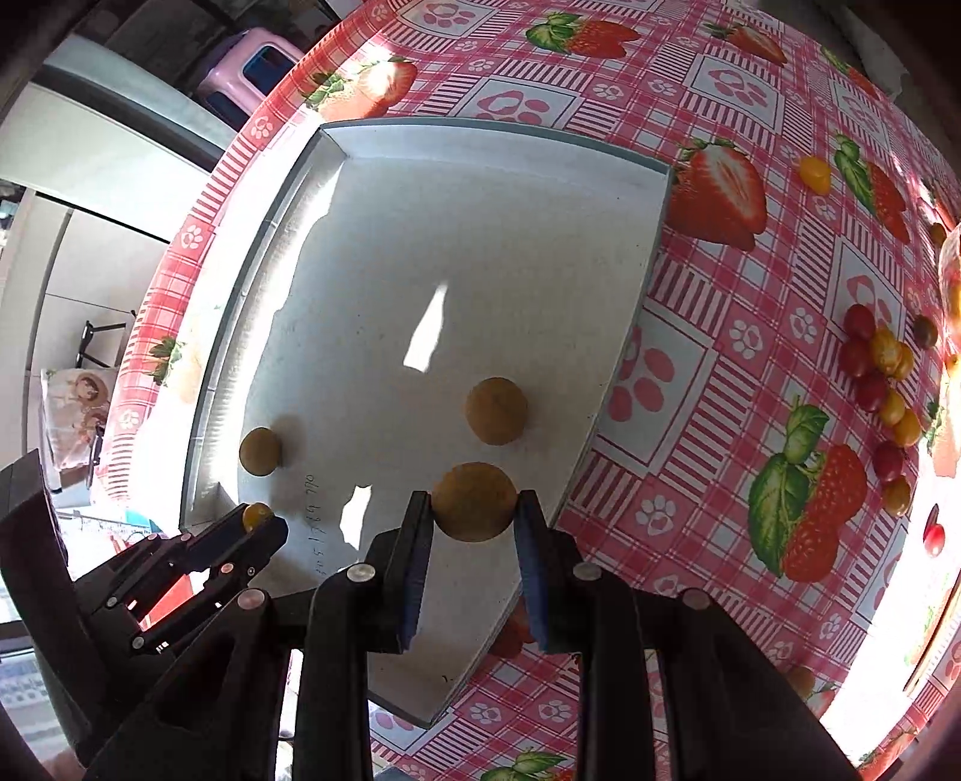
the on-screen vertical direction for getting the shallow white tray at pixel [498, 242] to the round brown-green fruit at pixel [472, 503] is down
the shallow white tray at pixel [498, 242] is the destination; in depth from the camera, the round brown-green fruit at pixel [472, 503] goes farther
